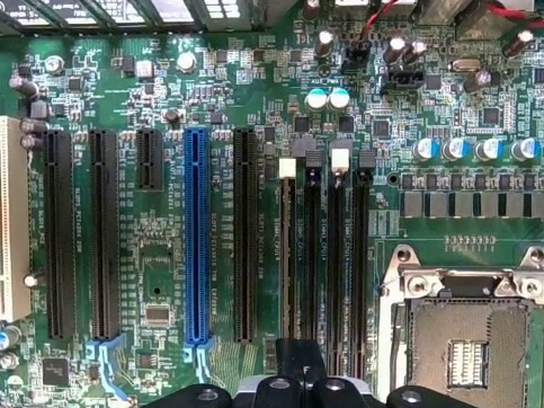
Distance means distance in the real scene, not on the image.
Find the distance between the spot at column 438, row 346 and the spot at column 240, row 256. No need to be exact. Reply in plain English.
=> The distance from the spot at column 438, row 346 to the spot at column 240, row 256 is 93 millimetres.
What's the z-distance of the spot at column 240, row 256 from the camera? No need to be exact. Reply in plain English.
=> The spot at column 240, row 256 is at a depth of 184 millimetres.
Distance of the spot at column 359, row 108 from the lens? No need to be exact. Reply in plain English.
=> In this image, the depth of the spot at column 359, row 108 is roughly 192 millimetres.
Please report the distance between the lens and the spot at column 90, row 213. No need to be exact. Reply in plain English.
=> The range from the camera to the spot at column 90, row 213 is 193 millimetres.
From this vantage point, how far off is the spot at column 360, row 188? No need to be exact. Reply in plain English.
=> The z-distance from the camera to the spot at column 360, row 188 is 185 millimetres.
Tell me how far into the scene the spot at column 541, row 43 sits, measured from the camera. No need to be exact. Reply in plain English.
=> The spot at column 541, row 43 is at a depth of 190 millimetres.
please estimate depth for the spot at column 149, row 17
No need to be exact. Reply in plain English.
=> Measured from the camera, the spot at column 149, row 17 is 183 millimetres away.
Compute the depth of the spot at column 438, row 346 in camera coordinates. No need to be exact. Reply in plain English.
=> The spot at column 438, row 346 has a depth from the camera of 188 millimetres.
